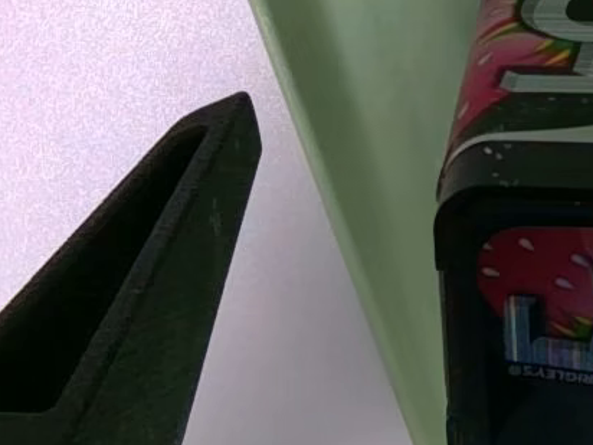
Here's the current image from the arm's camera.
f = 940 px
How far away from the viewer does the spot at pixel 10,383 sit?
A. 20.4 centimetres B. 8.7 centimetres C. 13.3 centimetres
B
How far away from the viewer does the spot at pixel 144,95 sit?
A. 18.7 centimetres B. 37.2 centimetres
A
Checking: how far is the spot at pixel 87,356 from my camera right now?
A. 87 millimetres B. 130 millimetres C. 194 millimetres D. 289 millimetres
A
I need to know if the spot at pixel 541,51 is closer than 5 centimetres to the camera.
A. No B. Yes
A
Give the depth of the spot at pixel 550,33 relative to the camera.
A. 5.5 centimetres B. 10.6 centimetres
B
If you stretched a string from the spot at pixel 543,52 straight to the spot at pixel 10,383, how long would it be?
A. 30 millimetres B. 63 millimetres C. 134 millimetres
B
